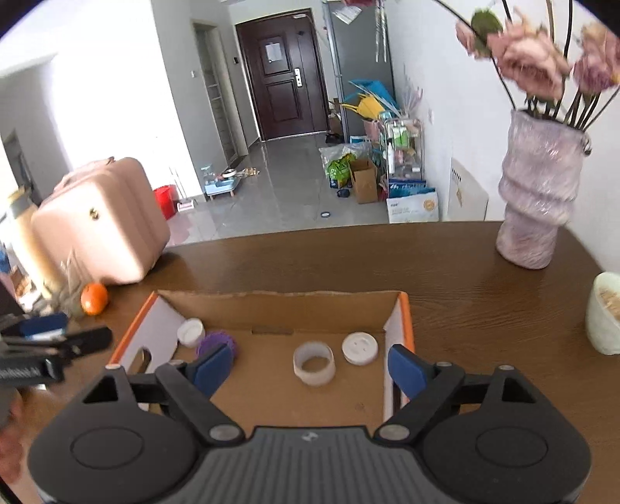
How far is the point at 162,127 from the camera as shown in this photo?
7.148 ft

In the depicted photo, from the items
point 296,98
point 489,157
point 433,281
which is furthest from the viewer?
point 296,98

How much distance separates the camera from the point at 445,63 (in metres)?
0.98

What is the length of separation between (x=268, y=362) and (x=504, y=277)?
1.210 feet

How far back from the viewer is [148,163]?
2.42 meters

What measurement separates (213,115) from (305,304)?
3384mm

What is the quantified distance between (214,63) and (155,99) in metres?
1.48

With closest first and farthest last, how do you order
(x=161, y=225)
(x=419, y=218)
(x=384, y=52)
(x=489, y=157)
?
(x=161, y=225) < (x=489, y=157) < (x=419, y=218) < (x=384, y=52)

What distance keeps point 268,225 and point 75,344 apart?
6.856 ft

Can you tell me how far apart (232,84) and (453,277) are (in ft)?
13.64

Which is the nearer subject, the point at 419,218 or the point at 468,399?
the point at 468,399

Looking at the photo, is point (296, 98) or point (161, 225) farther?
point (296, 98)

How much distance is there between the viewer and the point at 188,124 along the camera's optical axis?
2343 millimetres

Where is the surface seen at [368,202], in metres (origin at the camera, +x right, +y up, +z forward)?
(0.446, 0.605, 2.170)

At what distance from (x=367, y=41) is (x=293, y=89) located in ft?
6.86

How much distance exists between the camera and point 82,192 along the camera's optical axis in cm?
36.6

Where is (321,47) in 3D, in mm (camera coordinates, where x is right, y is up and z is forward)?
(145, 3446, 3227)

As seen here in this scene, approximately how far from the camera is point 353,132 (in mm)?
2600

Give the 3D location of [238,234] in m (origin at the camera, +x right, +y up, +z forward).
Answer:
(-0.562, 0.351, 2.153)

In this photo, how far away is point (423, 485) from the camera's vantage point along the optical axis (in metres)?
0.04

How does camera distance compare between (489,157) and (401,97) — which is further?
(401,97)

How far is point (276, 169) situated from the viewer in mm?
3136

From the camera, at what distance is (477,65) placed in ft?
2.31
